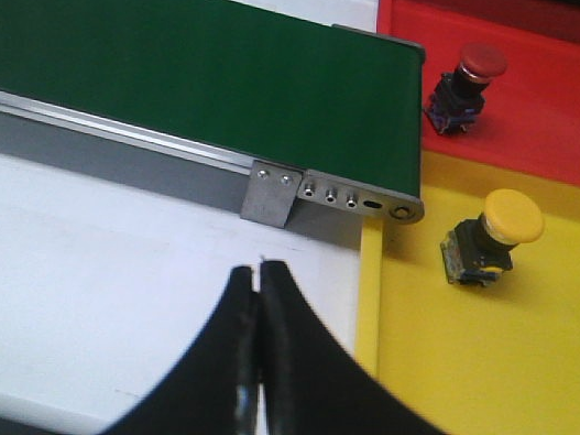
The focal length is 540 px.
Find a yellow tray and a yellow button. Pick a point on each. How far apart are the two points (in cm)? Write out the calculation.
Yellow tray: at (522, 370), depth ≈ 35.4 cm
Yellow button: at (494, 230), depth ≈ 33.7 cm
Offset in the image plane ≈ 9.7 cm
Depth offset = 35.4 − 33.7 = 1.7 cm
Total distance = √(offset in the image plane² + depth offset²) = √(9.7² + 1.7²) = 9.8 cm
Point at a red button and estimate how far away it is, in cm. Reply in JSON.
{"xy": [467, 82], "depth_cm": 43.3}
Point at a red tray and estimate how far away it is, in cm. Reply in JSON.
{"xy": [555, 117], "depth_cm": 50.8}
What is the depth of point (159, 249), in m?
0.38
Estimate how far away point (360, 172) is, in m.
0.35
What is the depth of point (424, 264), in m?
0.39
